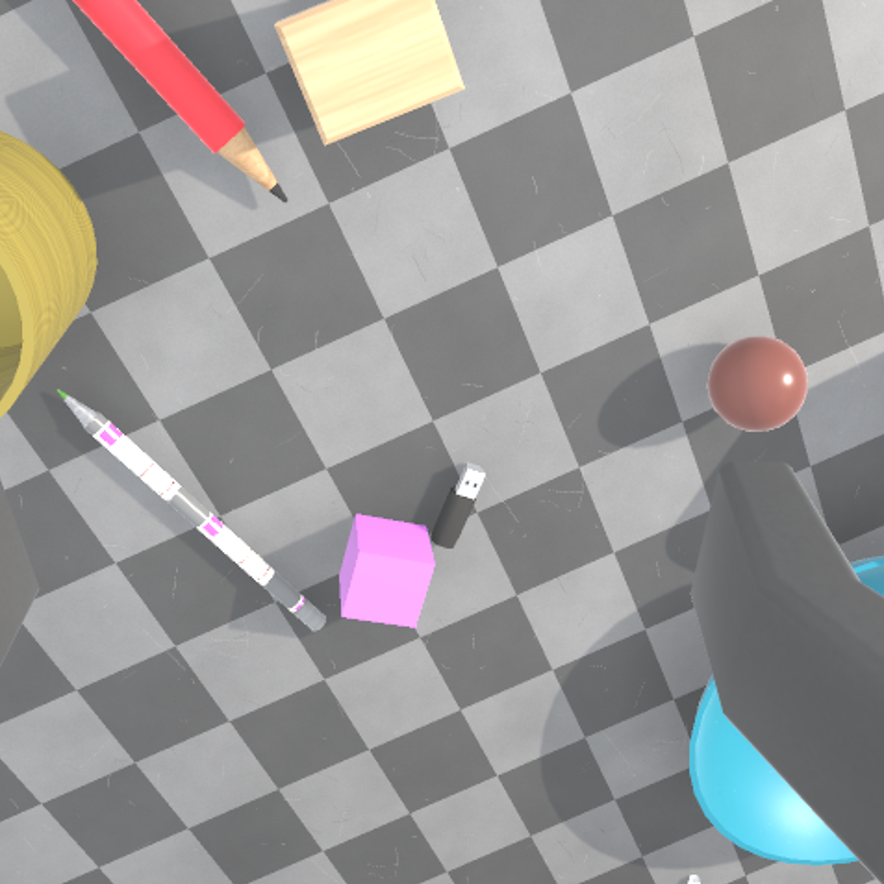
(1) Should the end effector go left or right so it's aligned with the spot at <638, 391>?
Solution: For the spot at <638, 391>, it's right.
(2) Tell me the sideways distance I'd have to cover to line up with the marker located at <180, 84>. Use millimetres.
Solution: Just about 77 mm to the left.
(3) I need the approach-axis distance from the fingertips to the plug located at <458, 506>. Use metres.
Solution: 0.208 m forward.
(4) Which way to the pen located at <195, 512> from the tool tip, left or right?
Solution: Left!
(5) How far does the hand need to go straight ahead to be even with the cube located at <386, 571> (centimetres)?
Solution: Roughly 18.1 cm.
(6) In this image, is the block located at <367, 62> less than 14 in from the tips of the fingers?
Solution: yes
